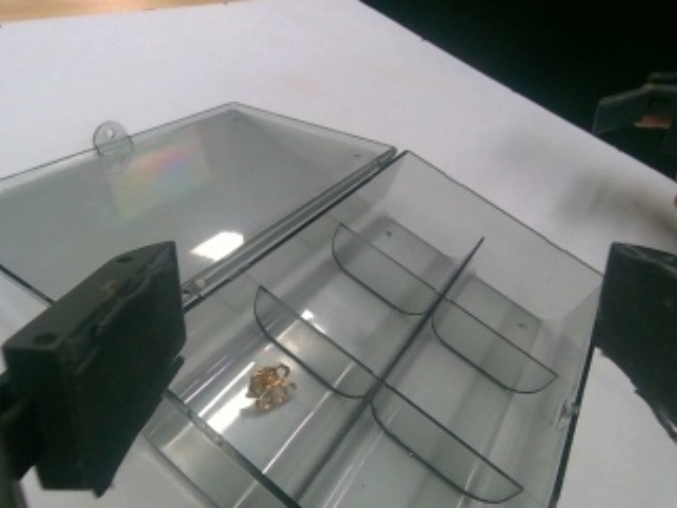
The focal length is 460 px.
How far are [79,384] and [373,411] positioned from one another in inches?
5.62

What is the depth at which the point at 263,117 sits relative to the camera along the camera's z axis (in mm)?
323

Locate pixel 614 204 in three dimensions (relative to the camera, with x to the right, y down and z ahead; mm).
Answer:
(241, -43, 397)

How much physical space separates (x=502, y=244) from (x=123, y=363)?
0.711 ft

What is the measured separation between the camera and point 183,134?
0.280 m

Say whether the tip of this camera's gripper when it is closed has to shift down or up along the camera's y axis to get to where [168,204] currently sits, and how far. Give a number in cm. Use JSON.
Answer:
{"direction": "up", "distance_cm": 2.7}

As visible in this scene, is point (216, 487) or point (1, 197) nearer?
point (216, 487)

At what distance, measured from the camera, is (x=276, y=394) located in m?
0.177

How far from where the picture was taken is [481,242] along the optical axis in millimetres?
252

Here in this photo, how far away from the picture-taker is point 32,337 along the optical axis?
59mm

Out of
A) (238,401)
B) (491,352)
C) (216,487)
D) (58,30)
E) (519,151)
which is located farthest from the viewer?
(519,151)

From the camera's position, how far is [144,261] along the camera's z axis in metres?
0.080

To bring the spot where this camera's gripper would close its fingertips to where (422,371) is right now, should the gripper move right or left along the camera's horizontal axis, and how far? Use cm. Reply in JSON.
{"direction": "right", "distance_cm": 2.7}

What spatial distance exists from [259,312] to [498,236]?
0.439ft

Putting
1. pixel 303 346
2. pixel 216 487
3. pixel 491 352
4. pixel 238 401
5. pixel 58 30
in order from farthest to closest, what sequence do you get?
pixel 58 30
pixel 491 352
pixel 303 346
pixel 238 401
pixel 216 487

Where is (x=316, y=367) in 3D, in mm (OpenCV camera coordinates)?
(-9, 48, 193)

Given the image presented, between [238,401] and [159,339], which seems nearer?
[159,339]

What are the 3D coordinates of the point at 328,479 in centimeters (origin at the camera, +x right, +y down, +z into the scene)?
(-0.3, 8.0, 16.2)

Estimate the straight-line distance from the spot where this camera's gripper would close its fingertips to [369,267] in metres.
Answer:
0.133

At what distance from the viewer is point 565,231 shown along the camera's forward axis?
13.39 inches

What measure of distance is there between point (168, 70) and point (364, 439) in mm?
283

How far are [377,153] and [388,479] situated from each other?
22.5 centimetres

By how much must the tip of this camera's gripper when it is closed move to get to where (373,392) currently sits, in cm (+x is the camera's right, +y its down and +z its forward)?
(0.4, 5.5, 7.9)

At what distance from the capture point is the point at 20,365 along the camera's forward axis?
0.058 meters

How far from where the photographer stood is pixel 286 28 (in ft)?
1.452

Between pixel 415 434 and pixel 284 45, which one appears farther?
pixel 284 45
